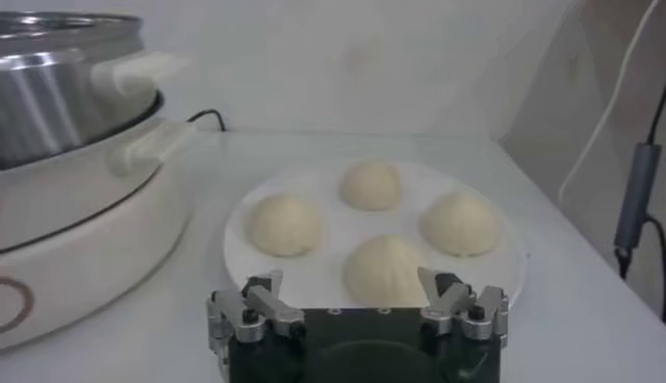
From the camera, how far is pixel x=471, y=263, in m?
roughly 0.371 m
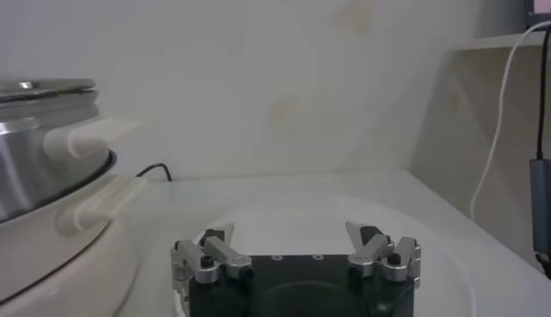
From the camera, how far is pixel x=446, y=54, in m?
roughly 0.576 m
